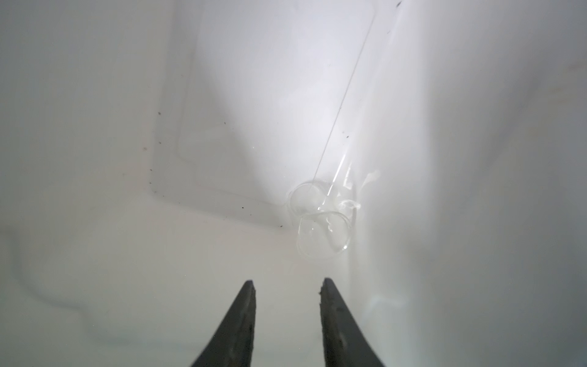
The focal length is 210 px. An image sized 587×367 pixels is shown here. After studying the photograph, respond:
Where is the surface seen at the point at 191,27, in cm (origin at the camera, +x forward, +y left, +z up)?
(16.5, 7.5, 11.2)

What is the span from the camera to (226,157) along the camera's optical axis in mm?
201

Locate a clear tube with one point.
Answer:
(324,235)

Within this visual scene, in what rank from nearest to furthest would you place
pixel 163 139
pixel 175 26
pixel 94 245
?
pixel 175 26, pixel 163 139, pixel 94 245

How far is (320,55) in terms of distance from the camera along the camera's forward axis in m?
0.184

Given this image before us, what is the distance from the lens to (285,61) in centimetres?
18.1

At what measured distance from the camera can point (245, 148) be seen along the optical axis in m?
0.200

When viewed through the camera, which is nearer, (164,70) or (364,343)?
(364,343)

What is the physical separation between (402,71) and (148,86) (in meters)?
0.213

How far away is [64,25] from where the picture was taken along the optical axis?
0.156 m

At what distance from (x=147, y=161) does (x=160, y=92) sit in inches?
2.41

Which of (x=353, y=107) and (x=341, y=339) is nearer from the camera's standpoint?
(x=341, y=339)

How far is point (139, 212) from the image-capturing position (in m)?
0.208

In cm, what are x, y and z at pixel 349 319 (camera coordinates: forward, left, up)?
(7.0, -2.2, -4.6)

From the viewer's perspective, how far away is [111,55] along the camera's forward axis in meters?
0.165

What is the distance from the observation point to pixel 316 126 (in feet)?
0.666

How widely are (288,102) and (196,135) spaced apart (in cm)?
9.0

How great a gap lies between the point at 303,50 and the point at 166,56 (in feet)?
0.379
